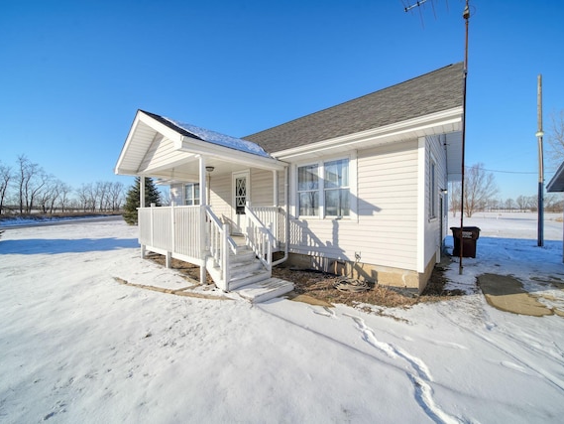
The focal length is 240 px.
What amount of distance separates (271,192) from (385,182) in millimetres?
3338

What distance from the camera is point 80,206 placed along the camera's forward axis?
5906 centimetres

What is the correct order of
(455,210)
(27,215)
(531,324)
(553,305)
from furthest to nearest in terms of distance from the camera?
(455,210) > (27,215) > (553,305) > (531,324)

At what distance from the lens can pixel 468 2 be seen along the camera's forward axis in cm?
571

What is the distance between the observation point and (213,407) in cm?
203

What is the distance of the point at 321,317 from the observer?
3.83 m

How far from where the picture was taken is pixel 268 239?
536 centimetres

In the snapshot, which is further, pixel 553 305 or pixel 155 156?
pixel 155 156

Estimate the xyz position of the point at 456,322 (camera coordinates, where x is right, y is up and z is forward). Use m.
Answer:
(2.72, -1.72, 3.77)

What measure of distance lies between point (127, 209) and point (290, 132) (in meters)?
21.7

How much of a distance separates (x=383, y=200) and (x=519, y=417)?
12.5ft

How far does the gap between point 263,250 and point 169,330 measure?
107 inches

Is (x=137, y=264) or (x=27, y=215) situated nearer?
(x=137, y=264)

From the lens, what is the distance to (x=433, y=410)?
206 cm

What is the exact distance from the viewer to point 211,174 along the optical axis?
9020mm

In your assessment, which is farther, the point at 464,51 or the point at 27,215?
the point at 27,215

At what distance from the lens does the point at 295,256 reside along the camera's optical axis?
6.77 m

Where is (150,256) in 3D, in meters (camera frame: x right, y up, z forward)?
(-4.66, -1.58, 8.22)

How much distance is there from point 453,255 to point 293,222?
7123 millimetres

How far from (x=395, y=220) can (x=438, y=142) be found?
157 inches

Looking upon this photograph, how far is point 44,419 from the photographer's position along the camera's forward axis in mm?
1923

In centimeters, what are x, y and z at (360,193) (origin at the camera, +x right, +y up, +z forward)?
(182, 44, 556)

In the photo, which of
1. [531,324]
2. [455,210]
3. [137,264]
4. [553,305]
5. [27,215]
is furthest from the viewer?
[455,210]
